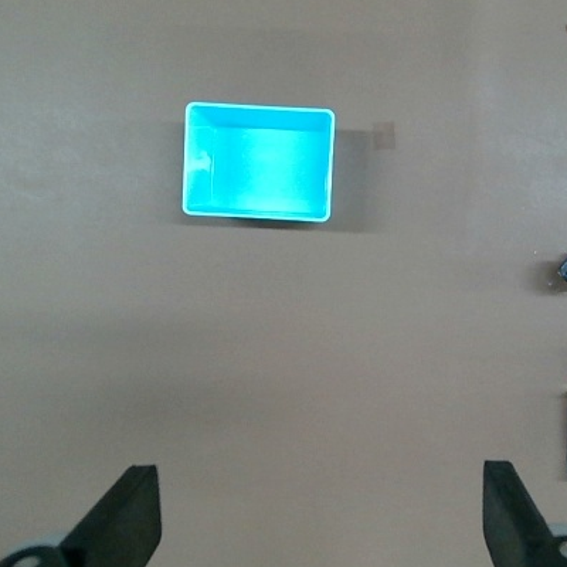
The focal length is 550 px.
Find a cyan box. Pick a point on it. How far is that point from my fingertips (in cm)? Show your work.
Where the fingertips would meet: at (324, 476), depth ≈ 16.4 cm
Cyan box: at (257, 160), depth ≈ 59.6 cm
Forward = object depth - fingertip depth = 59.6 - 16.4 = 43.2 cm
Right of the fingertips ≈ -10.0 cm
Down from the fingertips ≈ -17.9 cm
Distance = sqrt(forward^2 + right^2 + down^2) = sqrt(43.2^2 + (-10.0)^2 + (-17.9)^2) = 47.8 cm
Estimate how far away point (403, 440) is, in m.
0.62
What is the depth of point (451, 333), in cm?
61.1
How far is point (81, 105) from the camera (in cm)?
59.3
